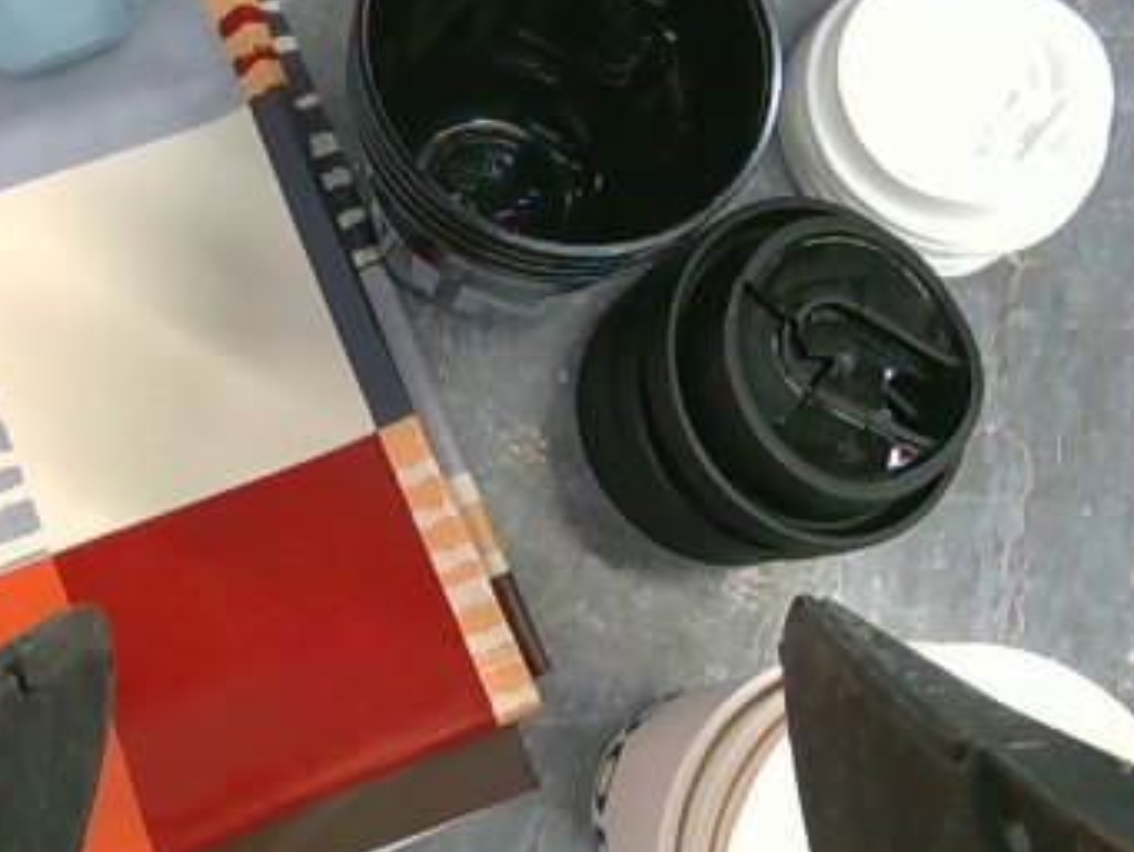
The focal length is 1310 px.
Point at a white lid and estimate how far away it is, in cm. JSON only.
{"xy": [946, 104], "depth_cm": 36.1}
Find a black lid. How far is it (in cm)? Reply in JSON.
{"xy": [779, 381], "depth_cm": 30.5}
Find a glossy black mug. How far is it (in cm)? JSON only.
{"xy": [557, 64], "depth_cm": 32.9}
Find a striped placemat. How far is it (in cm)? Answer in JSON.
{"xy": [141, 297], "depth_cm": 35.2}
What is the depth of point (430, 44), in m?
0.32
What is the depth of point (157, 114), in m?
0.36
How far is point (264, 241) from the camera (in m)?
0.36
